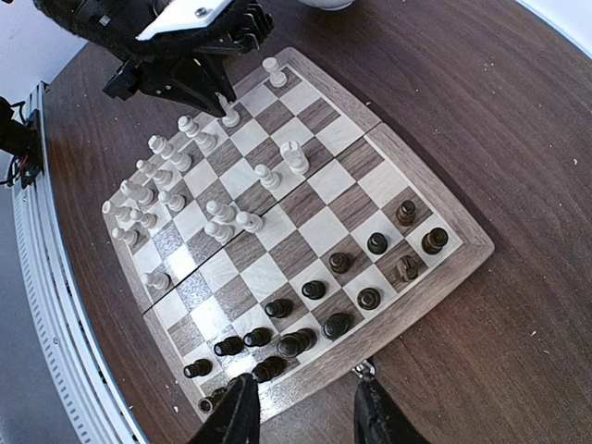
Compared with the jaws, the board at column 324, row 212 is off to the right.
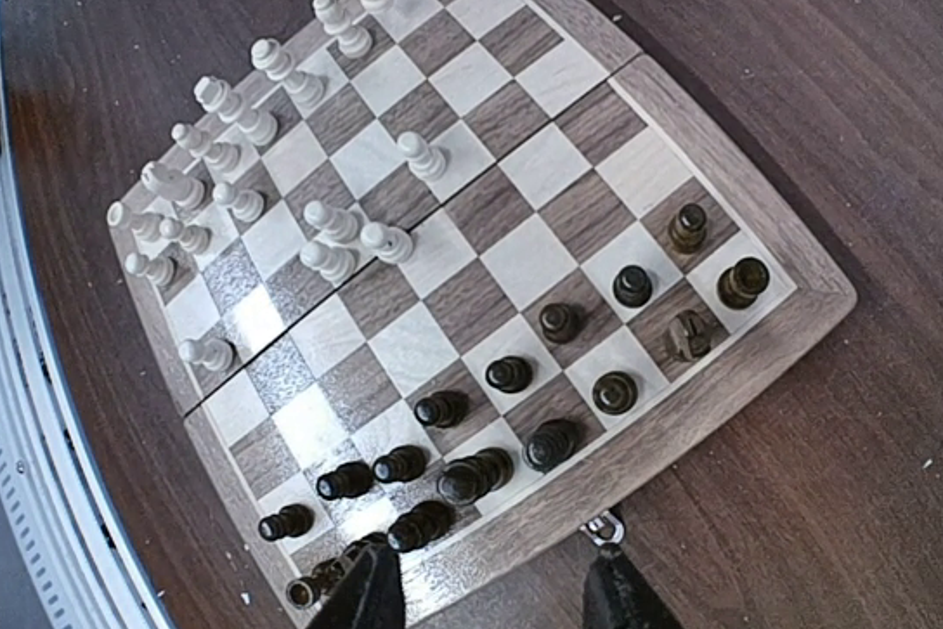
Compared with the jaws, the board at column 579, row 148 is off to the right.
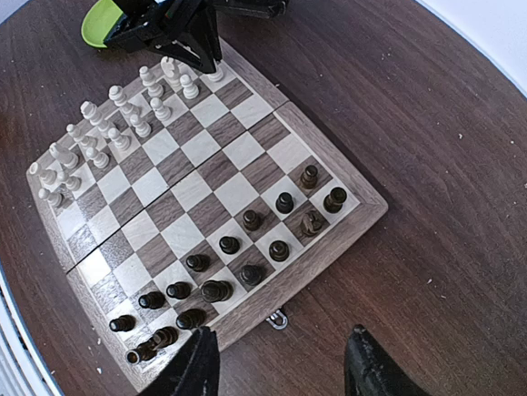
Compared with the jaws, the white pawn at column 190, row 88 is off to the left.
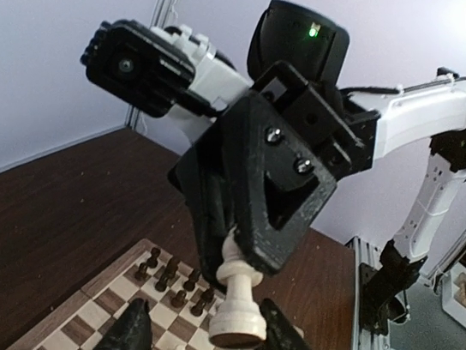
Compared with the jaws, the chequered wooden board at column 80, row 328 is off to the left.
